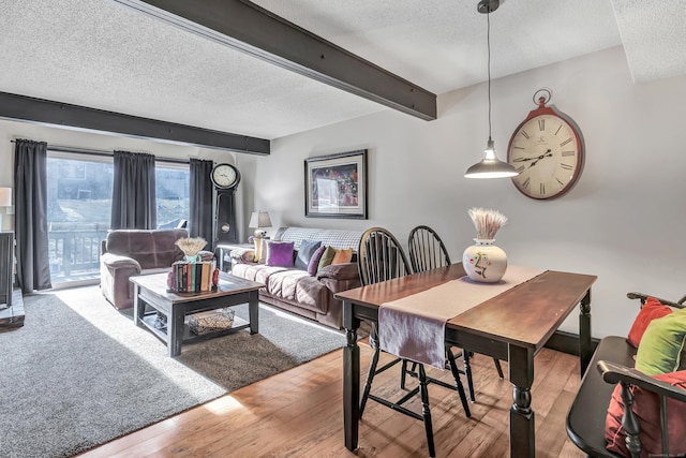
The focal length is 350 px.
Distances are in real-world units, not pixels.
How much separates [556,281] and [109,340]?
3.51m

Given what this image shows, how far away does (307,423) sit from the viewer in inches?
76.4

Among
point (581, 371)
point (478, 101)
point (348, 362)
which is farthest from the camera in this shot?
point (478, 101)

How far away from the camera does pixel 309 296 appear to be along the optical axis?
346cm

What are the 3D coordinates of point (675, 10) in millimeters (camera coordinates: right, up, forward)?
(1575, 1035, 1644)

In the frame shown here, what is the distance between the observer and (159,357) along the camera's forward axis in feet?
8.92

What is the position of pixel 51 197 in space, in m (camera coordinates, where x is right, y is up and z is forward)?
(-4.21, 0.45, 5.03)

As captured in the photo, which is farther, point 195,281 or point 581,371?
point 195,281

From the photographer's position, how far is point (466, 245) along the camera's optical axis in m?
3.41

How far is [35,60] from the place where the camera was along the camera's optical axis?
2.73 m

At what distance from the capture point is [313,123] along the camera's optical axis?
4.74 m

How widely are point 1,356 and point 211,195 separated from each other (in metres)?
4.06

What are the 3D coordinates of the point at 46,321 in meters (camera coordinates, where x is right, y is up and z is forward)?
(-3.03, -0.94, 3.55)

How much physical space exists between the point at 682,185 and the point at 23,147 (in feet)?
22.9

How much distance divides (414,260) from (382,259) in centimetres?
44

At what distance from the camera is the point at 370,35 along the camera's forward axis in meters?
2.41

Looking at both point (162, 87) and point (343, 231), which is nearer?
point (162, 87)

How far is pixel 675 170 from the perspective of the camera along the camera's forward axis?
7.82 ft

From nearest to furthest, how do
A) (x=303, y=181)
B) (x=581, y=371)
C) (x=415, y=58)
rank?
(x=581, y=371) < (x=415, y=58) < (x=303, y=181)

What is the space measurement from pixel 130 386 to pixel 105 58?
2432mm

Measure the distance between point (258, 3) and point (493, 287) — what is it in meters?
2.09

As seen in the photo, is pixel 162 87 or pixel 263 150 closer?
pixel 162 87

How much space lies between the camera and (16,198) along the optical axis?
15.1 ft
